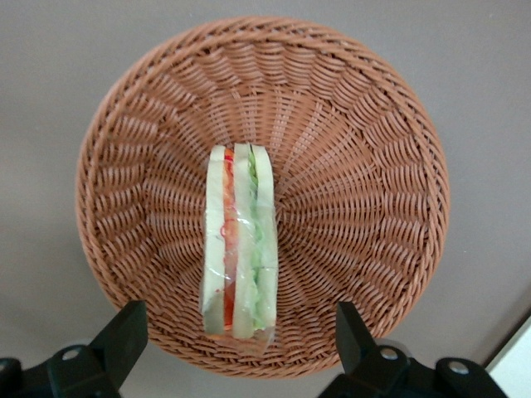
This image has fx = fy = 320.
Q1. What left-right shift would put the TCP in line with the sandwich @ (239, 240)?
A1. 0.6 cm left.

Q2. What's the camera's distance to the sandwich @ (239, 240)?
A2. 21.2 cm.

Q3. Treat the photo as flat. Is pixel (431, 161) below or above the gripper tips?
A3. Above.

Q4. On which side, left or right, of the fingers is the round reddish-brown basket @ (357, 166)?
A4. Right.

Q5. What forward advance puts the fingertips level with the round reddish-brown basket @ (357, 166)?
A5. 12.9 cm.

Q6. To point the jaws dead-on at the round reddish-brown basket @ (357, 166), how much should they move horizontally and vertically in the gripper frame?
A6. 9.1 cm right, then 6.4 cm up.

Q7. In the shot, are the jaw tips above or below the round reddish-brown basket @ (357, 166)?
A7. Below.

